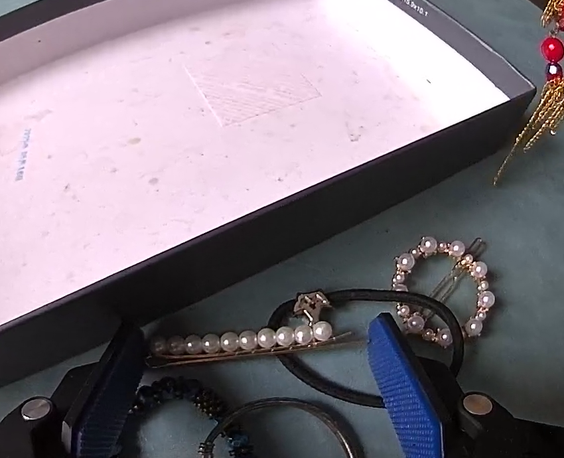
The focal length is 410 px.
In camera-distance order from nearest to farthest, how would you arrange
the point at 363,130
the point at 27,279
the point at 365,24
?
the point at 27,279
the point at 363,130
the point at 365,24

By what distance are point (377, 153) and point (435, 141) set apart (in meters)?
0.04

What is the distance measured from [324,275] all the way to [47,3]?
0.19 metres

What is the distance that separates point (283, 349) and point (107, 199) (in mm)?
86

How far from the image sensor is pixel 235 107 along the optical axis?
0.17 metres

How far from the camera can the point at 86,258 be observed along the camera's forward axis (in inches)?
5.23

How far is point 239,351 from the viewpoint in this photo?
12.1cm

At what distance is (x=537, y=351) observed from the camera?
130mm

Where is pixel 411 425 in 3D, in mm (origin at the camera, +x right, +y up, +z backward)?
(29, -44, -81)

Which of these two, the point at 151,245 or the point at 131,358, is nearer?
the point at 131,358

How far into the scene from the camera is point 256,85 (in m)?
0.18

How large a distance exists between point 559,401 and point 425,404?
93mm

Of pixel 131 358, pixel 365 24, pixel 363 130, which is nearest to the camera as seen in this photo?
pixel 131 358

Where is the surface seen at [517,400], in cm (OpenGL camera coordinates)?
(8.5, -6.1, -12.0)

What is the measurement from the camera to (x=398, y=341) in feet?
0.33

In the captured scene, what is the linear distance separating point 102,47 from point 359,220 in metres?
0.17

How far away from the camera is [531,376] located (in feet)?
0.41

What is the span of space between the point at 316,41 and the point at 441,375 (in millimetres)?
184

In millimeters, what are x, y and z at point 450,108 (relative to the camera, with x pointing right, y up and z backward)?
(87, 61, -191)

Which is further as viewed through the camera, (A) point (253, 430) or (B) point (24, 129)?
(B) point (24, 129)

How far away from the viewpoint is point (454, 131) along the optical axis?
128mm

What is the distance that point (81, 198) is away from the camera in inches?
5.71

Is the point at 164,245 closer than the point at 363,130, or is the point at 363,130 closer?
the point at 164,245
